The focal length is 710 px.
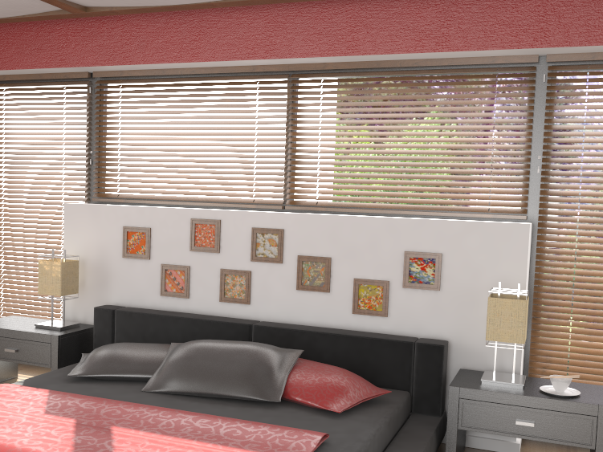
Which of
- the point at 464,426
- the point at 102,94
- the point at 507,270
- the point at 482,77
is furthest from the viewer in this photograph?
the point at 102,94

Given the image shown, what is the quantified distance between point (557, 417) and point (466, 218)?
1263 millimetres

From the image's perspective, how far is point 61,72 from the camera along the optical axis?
16.2ft

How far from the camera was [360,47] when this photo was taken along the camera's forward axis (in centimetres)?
406

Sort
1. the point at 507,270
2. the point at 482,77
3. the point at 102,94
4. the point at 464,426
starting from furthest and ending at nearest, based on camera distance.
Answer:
the point at 102,94, the point at 482,77, the point at 507,270, the point at 464,426

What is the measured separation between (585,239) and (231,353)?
1.97 meters

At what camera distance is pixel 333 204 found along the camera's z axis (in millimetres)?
4314

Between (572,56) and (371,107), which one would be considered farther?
(371,107)

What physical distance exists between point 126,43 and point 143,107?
42cm

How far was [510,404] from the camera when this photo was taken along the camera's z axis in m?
3.29

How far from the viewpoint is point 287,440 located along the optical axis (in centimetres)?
273

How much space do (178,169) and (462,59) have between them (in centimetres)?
191

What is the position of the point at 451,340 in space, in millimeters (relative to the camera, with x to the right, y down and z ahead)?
(801, 610, 3812)

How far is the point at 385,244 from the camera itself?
3927 millimetres

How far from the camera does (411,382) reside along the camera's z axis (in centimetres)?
371

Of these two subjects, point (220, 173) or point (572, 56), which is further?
point (220, 173)

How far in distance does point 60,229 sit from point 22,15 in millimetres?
1442

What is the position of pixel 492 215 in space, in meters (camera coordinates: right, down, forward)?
(1.06, -0.06, 3.99)

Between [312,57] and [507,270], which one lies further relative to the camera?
[312,57]

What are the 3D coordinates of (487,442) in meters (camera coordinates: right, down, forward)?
(0.98, 1.14, 3.74)

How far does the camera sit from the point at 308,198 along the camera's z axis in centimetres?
436

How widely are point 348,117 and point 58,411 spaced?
2327 millimetres

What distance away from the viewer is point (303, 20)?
4.17 metres
